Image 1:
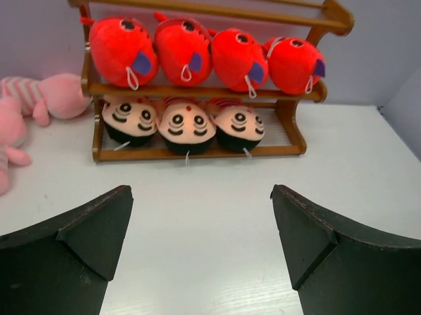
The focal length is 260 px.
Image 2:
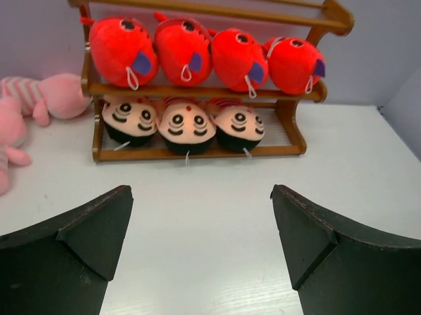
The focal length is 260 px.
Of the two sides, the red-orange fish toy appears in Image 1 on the right.
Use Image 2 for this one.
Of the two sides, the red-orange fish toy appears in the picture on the right.
